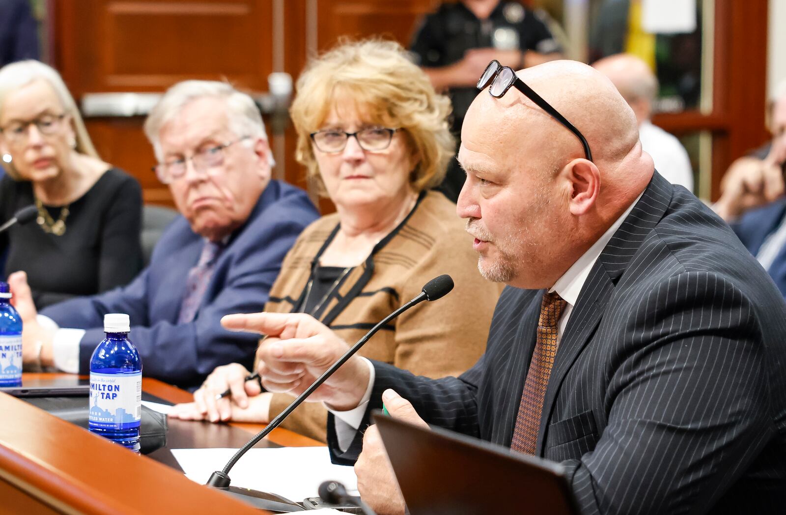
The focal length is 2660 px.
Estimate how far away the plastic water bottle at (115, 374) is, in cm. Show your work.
Edges: (117, 313), (114, 442)
Physical size parallel to the image plane ~ 15.4 cm
Size in the image = sqrt((117 - 114)**2 + (442 - 313)**2) = 129 px
Distance from the camera = focal length * physical size / size in the image = 2660 * 15.4 / 129 = 317.6 cm
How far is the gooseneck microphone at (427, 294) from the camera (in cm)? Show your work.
Edges: (225, 491), (453, 283)
Physical size parallel to the image plane ~ 36.4 cm
Size in the image = sqrt((453 - 225)**2 + (491 - 283)**2) = 309 px
Distance from the camera = focal length * physical size / size in the image = 2660 * 36.4 / 309 = 313.3 cm
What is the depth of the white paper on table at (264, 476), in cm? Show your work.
Edges: (185, 474), (355, 472)
Physical size parallel to the image plane ~ 20.6 cm
Size in the image = sqrt((355 - 185)**2 + (474 - 472)**2) = 170 px
Distance from the camera = focal length * physical size / size in the image = 2660 * 20.6 / 170 = 322.3 cm
